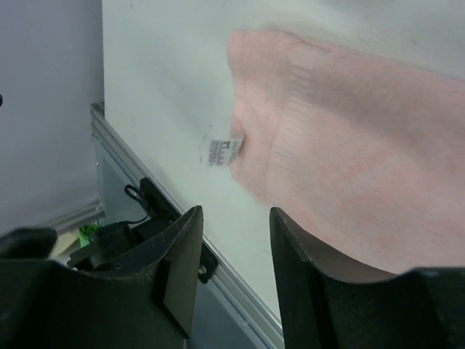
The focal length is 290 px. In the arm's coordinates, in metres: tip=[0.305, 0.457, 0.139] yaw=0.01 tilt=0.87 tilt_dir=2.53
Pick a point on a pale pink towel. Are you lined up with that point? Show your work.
Pale pink towel: pixel (354, 145)
Going straight down, the gripper lands at: (338, 159)
Offset right in the picture ≈ 0.010 m
Offset up in the picture ≈ 0.013 m
Picture right, in the arm's axes = (cos(yaw), sin(yaw)) = (cos(0.01), sin(0.01)) = (1.000, 0.010)
Picture up, in the arm's axes = (-sin(yaw), cos(yaw)) = (-0.010, 1.000)
Move = offset right × picture right + offset up × picture up = 0.010 × (1.000, 0.010) + 0.013 × (-0.010, 1.000) = (0.010, 0.013) m
Target = tip + move = (0.305, 0.457) + (0.010, 0.013) = (0.315, 0.470) m
Distance to move = √(0.010² + 0.013²) = 0.016 m
Lined up (within 0.02 m)? 0.016 < 0.02, so yes
